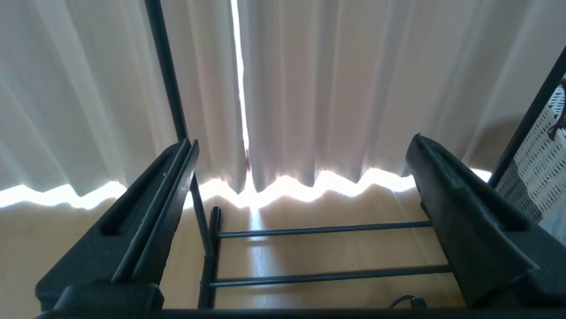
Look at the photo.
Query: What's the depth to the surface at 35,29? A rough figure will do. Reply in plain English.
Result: Roughly 69 cm from the viewpoint.
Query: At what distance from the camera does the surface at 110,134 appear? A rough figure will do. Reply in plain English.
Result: The surface at 110,134 sits about 88 cm away.
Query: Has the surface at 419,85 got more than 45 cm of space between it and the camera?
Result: yes
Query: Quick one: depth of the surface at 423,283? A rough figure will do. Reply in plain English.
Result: Looks like 80 cm.
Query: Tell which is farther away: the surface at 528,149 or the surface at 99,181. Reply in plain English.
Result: The surface at 99,181 is the more distant one.
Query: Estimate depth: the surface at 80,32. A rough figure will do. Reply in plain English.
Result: 69 cm or so.
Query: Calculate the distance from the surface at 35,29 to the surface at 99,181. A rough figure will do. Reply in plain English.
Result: approx 50 cm
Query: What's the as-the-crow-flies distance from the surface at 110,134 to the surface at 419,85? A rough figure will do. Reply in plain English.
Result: My estimate is 92 cm.
